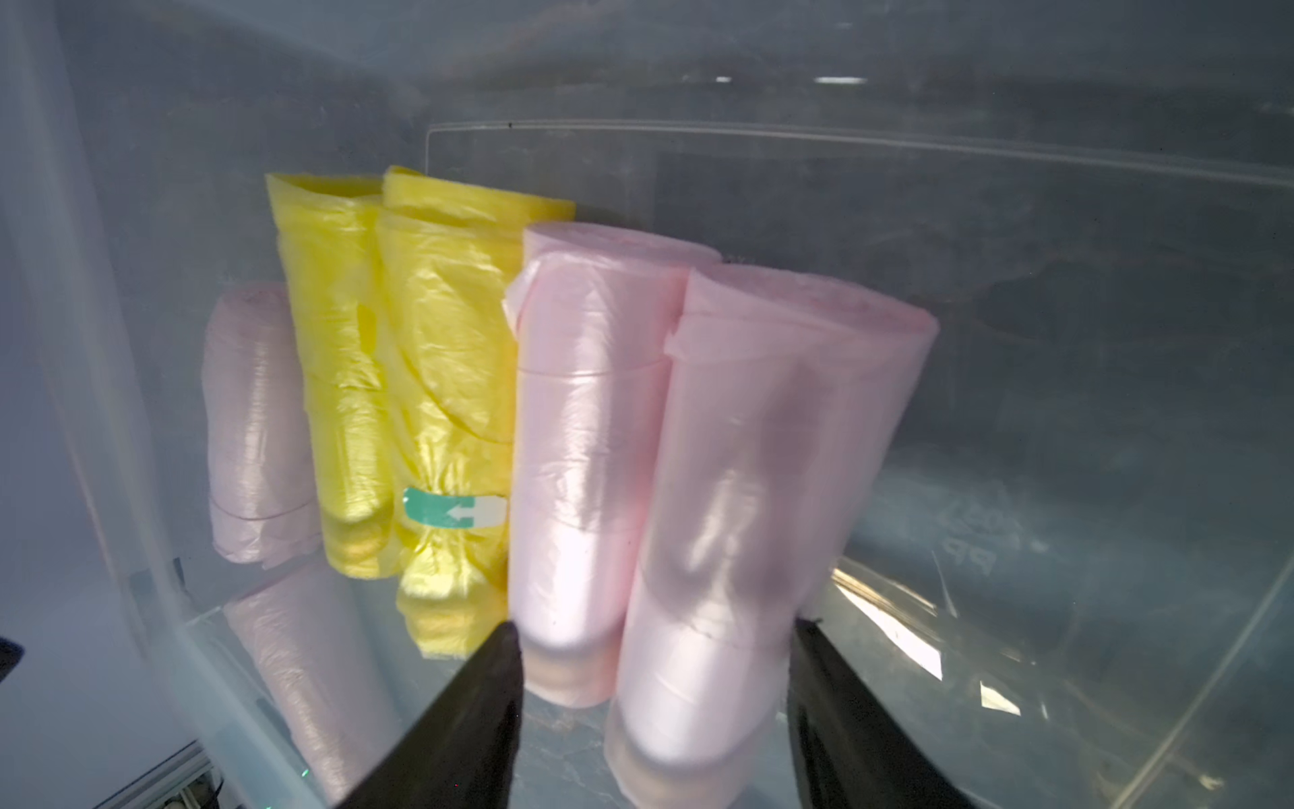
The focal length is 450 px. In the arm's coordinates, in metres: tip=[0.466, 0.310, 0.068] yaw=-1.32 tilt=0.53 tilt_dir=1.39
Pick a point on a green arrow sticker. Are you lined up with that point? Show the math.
Green arrow sticker: at (433, 510)
Where the gripper would land: (661, 638)
Error right in the picture ≈ -0.069 m
Error up in the picture ≈ 0.013 m
Picture right, in the arm's axes = (cos(yaw), sin(yaw)) = (cos(-1.32), sin(-1.32)) = (0.248, -0.969)
Picture up, in the arm's axes = (-sin(yaw), cos(yaw)) = (0.969, 0.248)
Move = error right * picture right + error up * picture up = -0.069 * (0.248, -0.969) + 0.013 * (0.969, 0.248) = (-0.005, 0.070) m
New position = tip + move = (0.466, 0.310) + (-0.005, 0.070) = (0.461, 0.380) m
Length of the move = sqrt((-0.005)^2 + 0.070^2) = 0.070 m
Lined up (within 0.02 m)? 0.070 >= 0.02, so no
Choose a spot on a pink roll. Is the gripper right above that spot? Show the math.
Pink roll: at (770, 464)
Where the gripper would land: (661, 638)
Error right in the picture ≈ 0.021 m
Error up in the picture ≈ 0.041 m
Picture right, in the arm's axes = (cos(yaw), sin(yaw)) = (cos(-1.32), sin(-1.32)) = (0.248, -0.969)
Picture up, in the arm's axes = (-sin(yaw), cos(yaw)) = (0.969, 0.248)
Move = error right * picture right + error up * picture up = 0.021 * (0.248, -0.969) + 0.041 * (0.969, 0.248) = (0.045, -0.010) m
New position = tip + move = (0.466, 0.310) + (0.045, -0.010) = (0.511, 0.300) m
Length of the move = sqrt(0.045^2 + (-0.010)^2) = 0.046 m
Lined up (within 0.02 m)? 0.046 >= 0.02, so no
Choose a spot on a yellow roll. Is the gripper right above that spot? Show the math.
Yellow roll: at (325, 209)
Where the gripper would land: (661, 638)
Error right in the picture ≈ -0.100 m
Error up in the picture ≈ 0.088 m
Picture right, in the arm's axes = (cos(yaw), sin(yaw)) = (cos(-1.32), sin(-1.32)) = (0.248, -0.969)
Picture up, in the arm's axes = (-sin(yaw), cos(yaw)) = (0.969, 0.248)
Move = error right * picture right + error up * picture up = -0.100 * (0.248, -0.969) + 0.088 * (0.969, 0.248) = (0.060, 0.119) m
New position = tip + move = (0.466, 0.310) + (0.060, 0.119) = (0.526, 0.429) m
Length of the move = sqrt(0.060^2 + 0.119^2) = 0.133 m
Lined up (within 0.02 m)? 0.133 >= 0.02, so no
